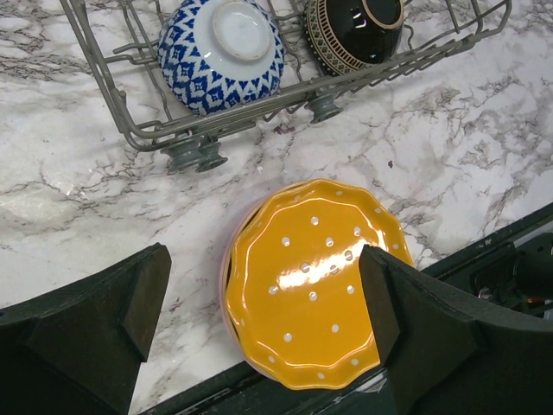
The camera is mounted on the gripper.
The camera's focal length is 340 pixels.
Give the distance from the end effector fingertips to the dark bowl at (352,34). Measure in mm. 271 millimetres
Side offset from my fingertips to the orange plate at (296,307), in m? 0.023 metres to the right
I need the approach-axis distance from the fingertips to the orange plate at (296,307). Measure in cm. 5.5 centimetres
